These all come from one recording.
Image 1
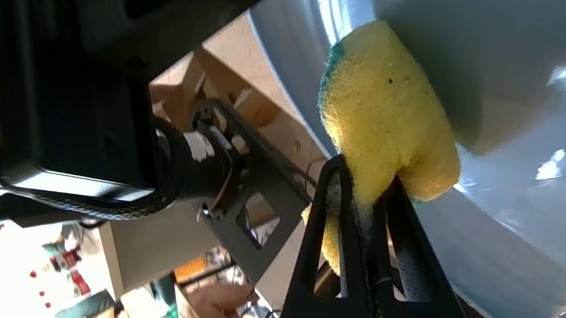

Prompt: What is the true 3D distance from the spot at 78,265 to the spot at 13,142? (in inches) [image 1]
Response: Roughly 72 inches.

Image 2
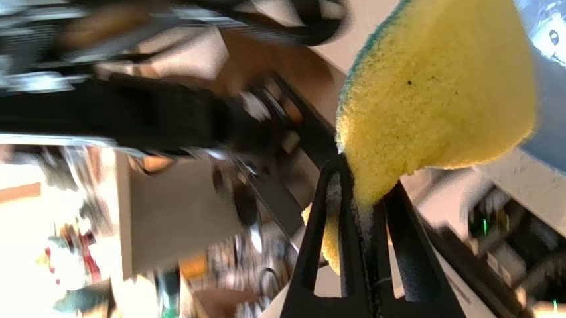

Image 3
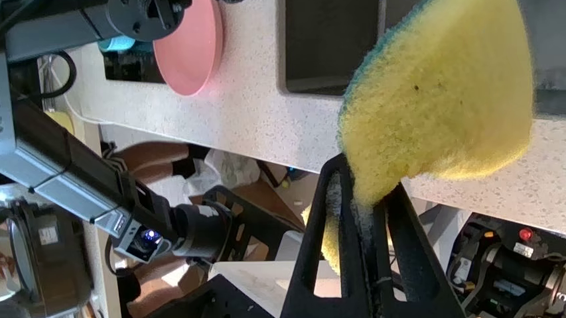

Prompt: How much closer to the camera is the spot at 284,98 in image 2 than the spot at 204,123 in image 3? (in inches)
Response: 7 inches.

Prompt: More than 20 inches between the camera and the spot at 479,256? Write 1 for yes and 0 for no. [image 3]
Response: 1

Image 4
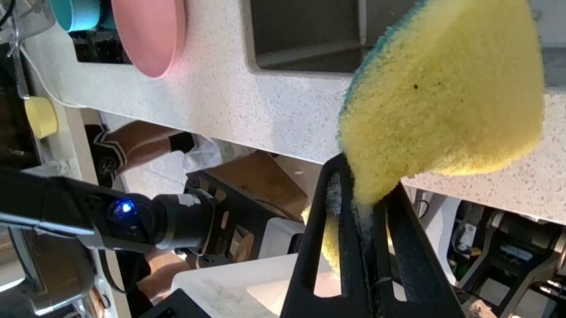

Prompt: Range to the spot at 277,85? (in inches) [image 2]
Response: Roughly 24 inches.

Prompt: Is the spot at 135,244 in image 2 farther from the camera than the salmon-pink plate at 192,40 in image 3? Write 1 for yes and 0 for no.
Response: 1

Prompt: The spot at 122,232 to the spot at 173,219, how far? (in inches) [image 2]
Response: Roughly 9 inches.

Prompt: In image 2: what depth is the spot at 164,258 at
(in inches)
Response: Roughly 68 inches.

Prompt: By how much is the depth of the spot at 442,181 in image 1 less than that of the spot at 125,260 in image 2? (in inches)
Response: 57 inches.

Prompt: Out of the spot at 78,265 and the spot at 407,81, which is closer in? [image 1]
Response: The spot at 407,81.

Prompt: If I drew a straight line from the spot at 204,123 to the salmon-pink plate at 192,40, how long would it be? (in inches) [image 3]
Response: Roughly 5 inches.

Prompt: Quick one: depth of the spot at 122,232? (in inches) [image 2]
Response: Roughly 60 inches.

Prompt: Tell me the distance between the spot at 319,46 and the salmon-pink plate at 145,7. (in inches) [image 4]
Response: Roughly 11 inches.

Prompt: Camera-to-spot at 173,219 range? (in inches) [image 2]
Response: Roughly 68 inches.

